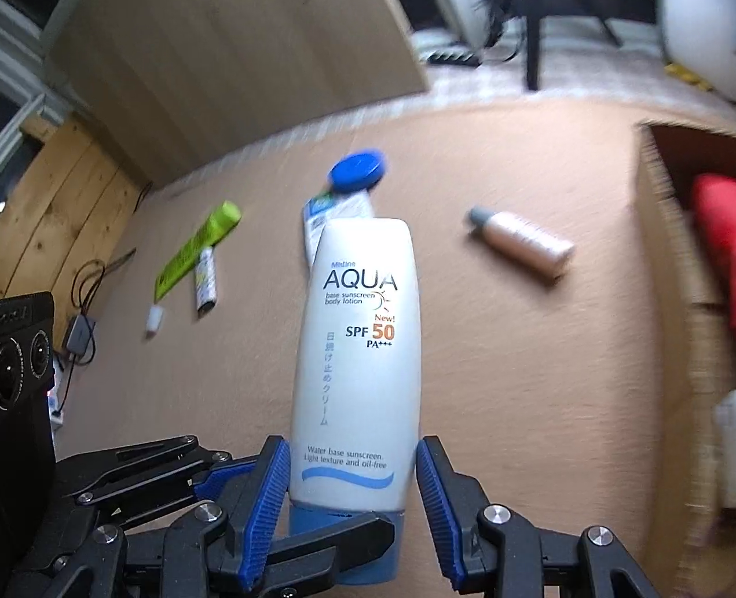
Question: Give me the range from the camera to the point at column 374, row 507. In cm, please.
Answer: 9.6cm.

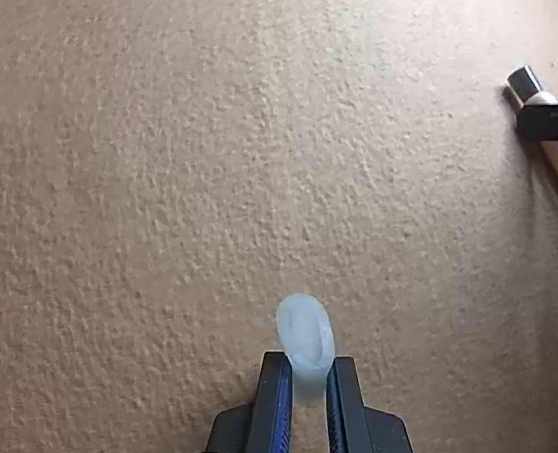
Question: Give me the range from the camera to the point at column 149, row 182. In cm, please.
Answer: 15.1cm.

